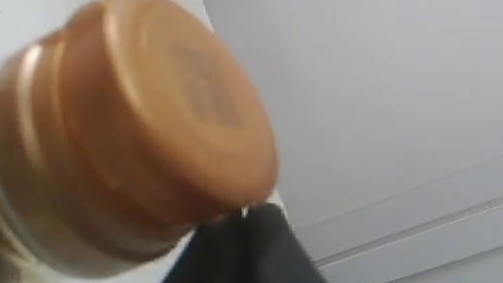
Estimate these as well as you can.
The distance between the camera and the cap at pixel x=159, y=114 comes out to 9 cm.
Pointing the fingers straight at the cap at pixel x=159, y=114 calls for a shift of 1 cm to the left and 3 cm up.
